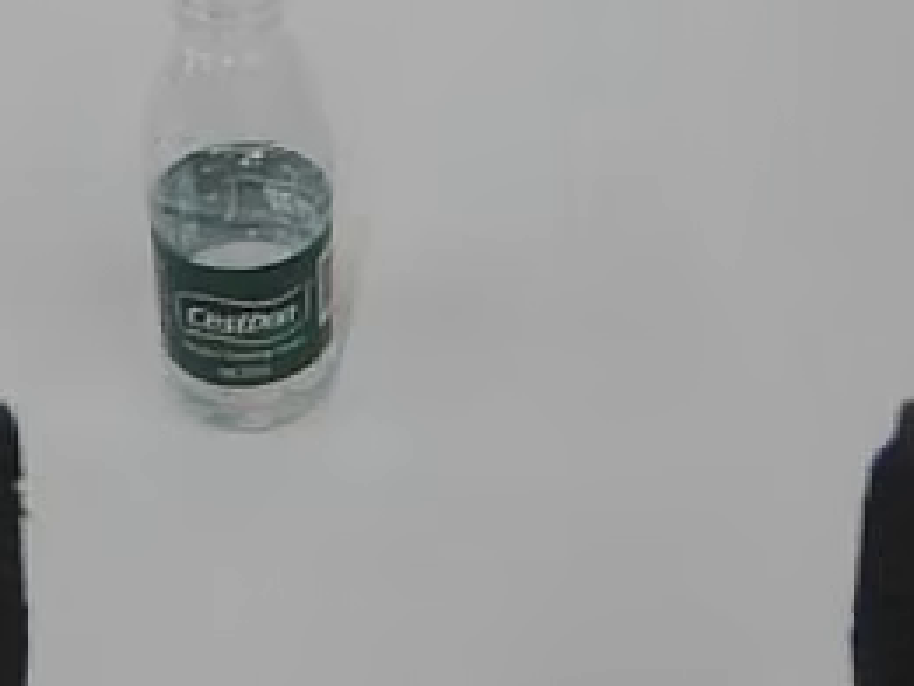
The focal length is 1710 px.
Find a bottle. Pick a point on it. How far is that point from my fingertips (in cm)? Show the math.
Where the fingertips would meet: pixel (429, 460), depth ≈ 12.1 cm
Bottle: pixel (239, 155), depth ≈ 51.0 cm
Ahead = object depth − fingertip depth = 51.0 − 12.1 = 38.9 cm
Right of the fingertips ≈ -6.0 cm
Down from the fingertips ≈ -0.9 cm
Distance = √(ahead² + right² + down²) = √(38.9² + (-6.0)² + (-0.9)²) = 39.4 cm
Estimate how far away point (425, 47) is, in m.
0.725
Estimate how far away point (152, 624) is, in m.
0.504
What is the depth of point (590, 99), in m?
0.697
